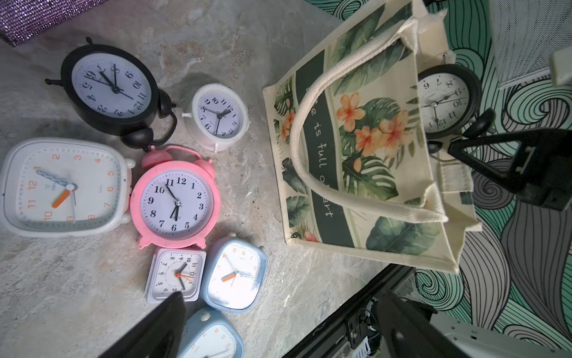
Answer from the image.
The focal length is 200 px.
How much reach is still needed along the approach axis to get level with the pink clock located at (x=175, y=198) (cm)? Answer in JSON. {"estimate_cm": 16.8}
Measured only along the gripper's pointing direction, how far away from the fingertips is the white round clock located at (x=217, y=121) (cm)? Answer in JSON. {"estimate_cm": 25.5}
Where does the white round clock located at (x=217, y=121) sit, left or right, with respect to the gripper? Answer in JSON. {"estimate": "left"}
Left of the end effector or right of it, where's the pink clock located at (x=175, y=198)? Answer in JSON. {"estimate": "left"}
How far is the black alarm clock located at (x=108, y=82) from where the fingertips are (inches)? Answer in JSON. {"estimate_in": 11.6}
